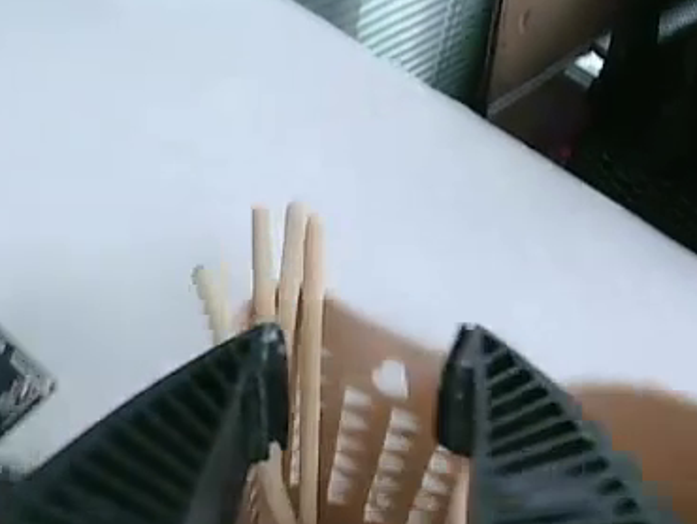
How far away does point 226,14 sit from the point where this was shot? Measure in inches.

21.4 in

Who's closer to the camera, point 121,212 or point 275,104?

Point 121,212

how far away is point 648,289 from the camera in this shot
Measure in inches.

17.2 in

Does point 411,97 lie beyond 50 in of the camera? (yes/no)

No

